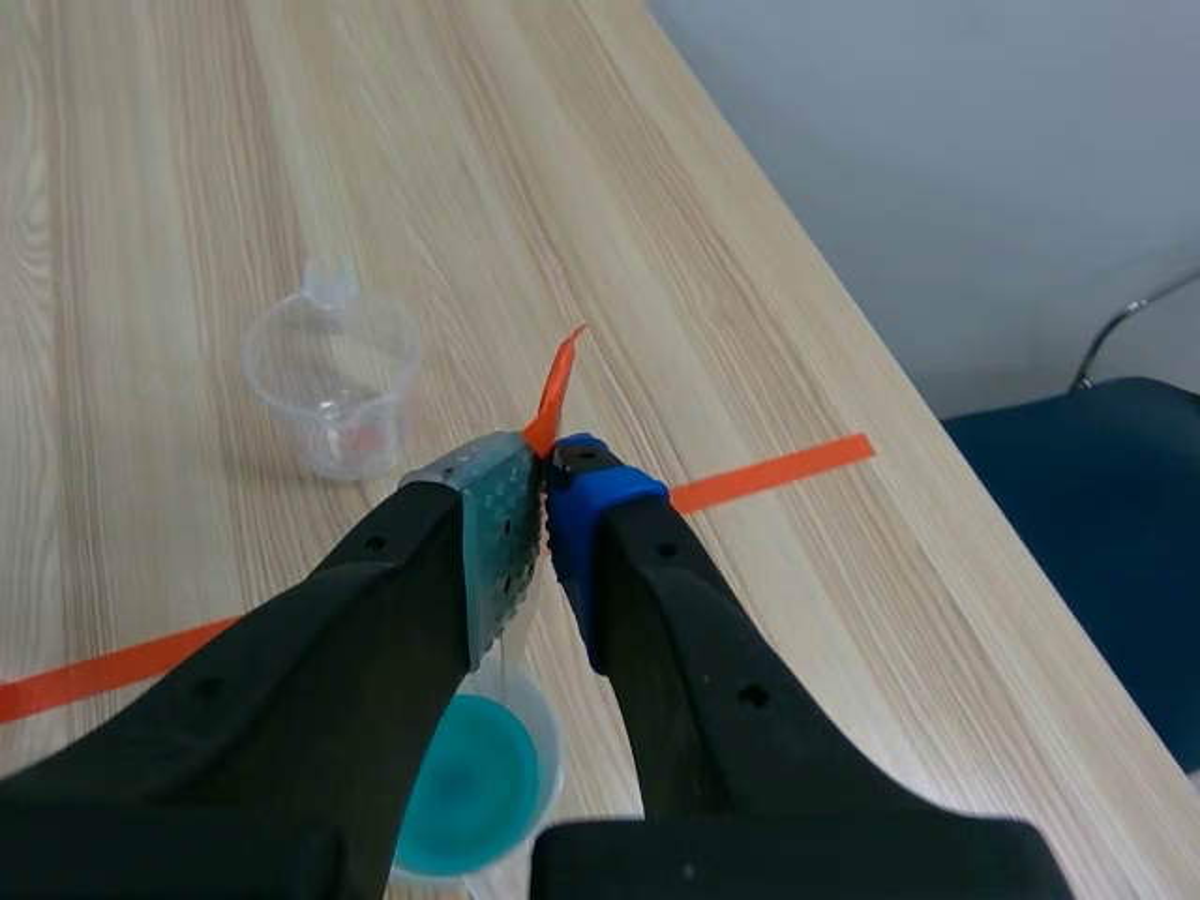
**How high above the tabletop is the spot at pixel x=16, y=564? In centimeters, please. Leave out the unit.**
0.0

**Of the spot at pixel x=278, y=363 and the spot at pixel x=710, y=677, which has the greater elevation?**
spot at pixel x=710, y=677

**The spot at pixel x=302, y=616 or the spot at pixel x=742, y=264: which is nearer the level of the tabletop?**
spot at pixel x=742, y=264

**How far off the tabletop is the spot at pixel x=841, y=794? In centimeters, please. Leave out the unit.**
35.8

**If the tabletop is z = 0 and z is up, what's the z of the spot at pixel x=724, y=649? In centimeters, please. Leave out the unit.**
34.7

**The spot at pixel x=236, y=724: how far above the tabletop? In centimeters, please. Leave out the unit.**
35.1

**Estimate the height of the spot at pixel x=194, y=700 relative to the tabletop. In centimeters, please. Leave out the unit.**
34.8

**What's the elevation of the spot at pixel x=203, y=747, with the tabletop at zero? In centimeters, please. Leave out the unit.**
35.2

